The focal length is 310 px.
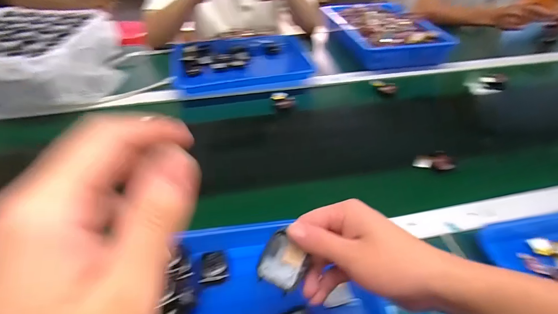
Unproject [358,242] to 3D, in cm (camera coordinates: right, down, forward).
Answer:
(6.1, 6.5, 24.0)

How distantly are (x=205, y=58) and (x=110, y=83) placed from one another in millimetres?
236

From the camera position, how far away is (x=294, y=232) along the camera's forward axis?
260 millimetres

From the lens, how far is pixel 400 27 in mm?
867

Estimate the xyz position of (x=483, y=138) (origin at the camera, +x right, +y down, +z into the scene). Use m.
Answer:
(0.767, -0.070, 1.177)

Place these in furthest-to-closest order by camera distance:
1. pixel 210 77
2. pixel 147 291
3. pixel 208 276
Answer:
pixel 210 77 → pixel 208 276 → pixel 147 291

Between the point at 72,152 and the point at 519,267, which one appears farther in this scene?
the point at 519,267

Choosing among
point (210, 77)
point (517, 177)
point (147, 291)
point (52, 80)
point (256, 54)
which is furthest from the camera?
point (517, 177)

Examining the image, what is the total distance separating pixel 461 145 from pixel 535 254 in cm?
94.4

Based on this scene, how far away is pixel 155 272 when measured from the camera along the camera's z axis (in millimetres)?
119

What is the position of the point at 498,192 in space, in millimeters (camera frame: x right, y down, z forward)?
(807, 132, 1155)

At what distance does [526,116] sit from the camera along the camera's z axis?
3.347 feet

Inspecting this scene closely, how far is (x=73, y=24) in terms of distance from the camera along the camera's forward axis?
2.424 ft

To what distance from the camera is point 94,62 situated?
712mm

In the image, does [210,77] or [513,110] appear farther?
[513,110]

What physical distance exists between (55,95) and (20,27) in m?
0.224

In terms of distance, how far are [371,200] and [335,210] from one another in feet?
2.477

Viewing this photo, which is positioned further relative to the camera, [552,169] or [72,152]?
[552,169]

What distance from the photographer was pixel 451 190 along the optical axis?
1296 millimetres

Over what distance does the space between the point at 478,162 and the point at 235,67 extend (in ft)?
3.289

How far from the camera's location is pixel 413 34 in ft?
2.655

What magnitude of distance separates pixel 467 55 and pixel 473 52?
0.021 metres

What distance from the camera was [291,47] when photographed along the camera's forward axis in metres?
0.855
